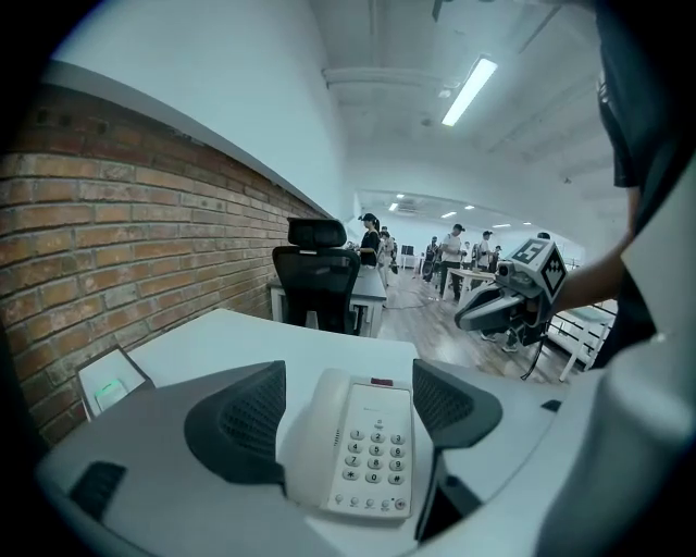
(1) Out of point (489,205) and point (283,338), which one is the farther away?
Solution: point (489,205)
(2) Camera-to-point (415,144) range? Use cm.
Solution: 246.4
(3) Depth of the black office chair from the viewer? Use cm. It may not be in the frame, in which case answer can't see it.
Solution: 90.6
